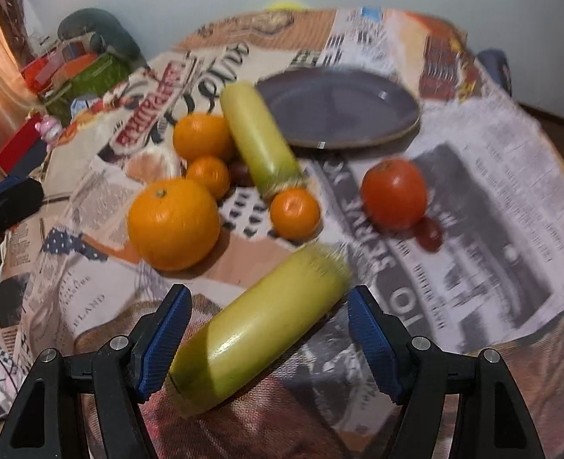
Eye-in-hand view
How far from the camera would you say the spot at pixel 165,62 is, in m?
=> 0.402 metres
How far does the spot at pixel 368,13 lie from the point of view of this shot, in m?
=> 0.409 metres
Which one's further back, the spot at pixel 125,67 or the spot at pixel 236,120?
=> the spot at pixel 125,67
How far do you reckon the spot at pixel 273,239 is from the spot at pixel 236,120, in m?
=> 0.097 metres
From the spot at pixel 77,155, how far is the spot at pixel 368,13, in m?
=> 0.619 metres
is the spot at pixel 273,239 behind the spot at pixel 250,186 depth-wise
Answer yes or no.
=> no
